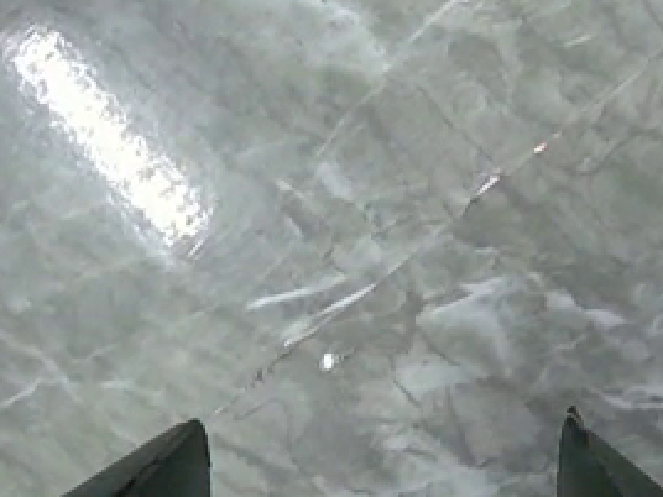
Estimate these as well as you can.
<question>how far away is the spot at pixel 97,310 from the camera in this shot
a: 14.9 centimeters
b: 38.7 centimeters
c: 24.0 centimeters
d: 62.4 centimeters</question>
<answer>c: 24.0 centimeters</answer>
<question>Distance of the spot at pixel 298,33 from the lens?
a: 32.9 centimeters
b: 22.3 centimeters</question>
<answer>b: 22.3 centimeters</answer>
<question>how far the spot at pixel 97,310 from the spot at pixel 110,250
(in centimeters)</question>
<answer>1.5 centimeters</answer>
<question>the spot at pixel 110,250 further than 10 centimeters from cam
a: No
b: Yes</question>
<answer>b: Yes</answer>
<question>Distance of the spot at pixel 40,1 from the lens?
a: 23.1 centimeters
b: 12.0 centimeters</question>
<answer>a: 23.1 centimeters</answer>
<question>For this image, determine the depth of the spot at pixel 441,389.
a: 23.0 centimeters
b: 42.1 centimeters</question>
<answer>a: 23.0 centimeters</answer>
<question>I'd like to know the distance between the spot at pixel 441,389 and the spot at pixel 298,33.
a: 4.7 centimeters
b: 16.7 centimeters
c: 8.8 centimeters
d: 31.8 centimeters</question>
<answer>c: 8.8 centimeters</answer>
